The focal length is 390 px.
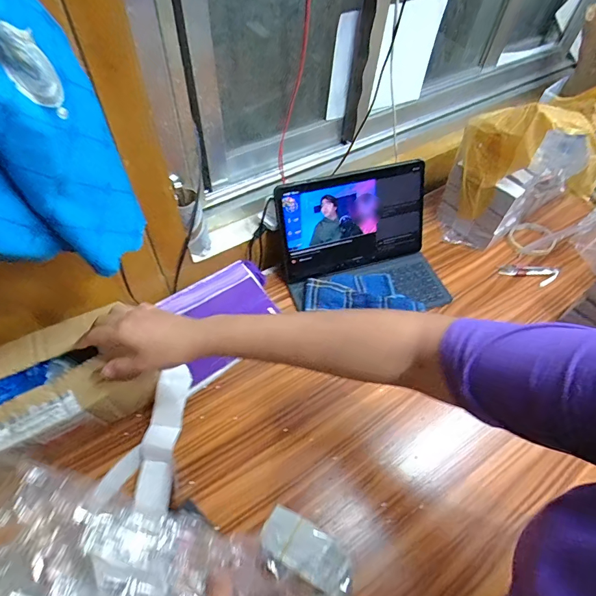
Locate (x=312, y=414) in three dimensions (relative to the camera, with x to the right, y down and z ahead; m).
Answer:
(0.021, 0.165, 0.556)

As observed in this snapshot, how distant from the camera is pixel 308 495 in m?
0.501

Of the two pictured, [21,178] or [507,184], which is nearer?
[21,178]

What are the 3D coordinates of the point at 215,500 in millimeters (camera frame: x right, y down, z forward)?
(-104, 255, 492)

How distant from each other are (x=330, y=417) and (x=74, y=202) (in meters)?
0.412

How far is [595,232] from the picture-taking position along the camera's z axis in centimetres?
69.3

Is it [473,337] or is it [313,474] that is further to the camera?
[313,474]

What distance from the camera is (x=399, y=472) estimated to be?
52.6cm

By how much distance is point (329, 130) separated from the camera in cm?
71.6

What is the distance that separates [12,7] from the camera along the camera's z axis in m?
0.235

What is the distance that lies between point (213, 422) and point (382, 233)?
1.400 feet

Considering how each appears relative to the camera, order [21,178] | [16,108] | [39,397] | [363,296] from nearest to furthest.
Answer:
[16,108]
[21,178]
[39,397]
[363,296]

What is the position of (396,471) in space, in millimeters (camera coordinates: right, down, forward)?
(132, 233, 527)

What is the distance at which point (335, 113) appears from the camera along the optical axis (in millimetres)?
692

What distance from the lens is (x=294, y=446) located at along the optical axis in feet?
1.756

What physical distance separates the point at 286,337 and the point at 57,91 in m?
0.259

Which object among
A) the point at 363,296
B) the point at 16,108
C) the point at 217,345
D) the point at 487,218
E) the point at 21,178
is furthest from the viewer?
the point at 487,218

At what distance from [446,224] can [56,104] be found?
0.712 metres

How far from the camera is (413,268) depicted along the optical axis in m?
0.730

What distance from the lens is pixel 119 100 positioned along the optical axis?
390mm

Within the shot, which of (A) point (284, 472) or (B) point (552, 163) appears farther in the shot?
(B) point (552, 163)

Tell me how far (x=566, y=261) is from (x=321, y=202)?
1.609ft

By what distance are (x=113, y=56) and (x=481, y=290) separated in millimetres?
646
